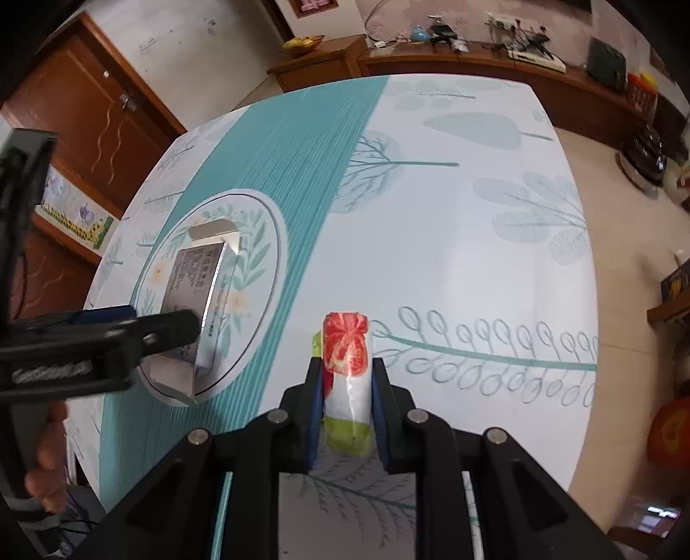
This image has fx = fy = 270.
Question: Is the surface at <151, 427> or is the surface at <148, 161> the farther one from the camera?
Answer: the surface at <148, 161>

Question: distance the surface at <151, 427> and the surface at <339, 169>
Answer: 27.2 cm

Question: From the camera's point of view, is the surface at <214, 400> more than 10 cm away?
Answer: yes

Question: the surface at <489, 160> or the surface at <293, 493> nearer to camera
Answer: the surface at <293, 493>

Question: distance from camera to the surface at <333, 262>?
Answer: 16.2 cm

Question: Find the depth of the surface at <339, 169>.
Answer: 19.3 cm

